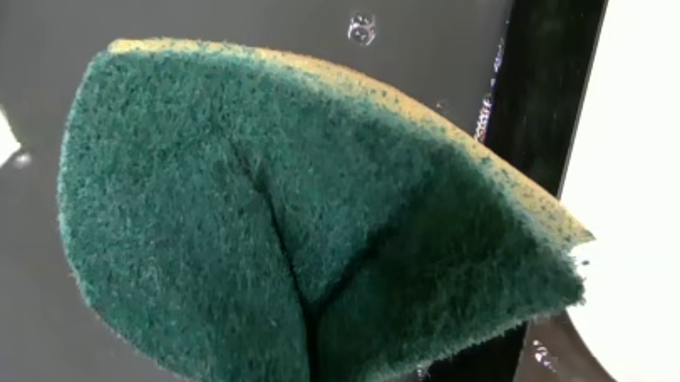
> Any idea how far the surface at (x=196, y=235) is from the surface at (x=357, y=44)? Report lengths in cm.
12 cm.
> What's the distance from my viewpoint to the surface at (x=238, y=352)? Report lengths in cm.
7 cm.
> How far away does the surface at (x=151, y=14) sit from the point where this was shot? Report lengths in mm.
159 mm.
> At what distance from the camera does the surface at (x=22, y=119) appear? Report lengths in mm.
151 mm.
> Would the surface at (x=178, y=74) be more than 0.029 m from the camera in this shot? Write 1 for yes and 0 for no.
1
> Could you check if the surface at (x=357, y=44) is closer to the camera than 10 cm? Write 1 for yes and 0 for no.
0
